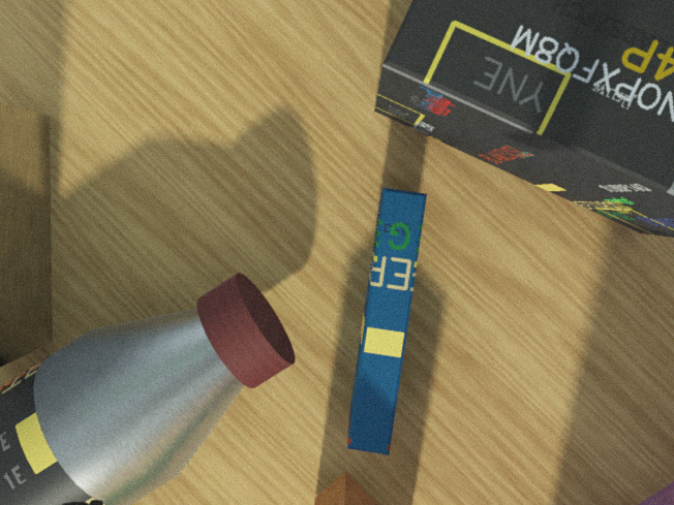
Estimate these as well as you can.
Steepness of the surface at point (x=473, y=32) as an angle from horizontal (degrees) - 0°
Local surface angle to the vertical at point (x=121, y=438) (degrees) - 66°
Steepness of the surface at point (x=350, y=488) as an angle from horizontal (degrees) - 90°
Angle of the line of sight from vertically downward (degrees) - 5°
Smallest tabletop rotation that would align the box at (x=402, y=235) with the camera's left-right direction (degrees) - 82°
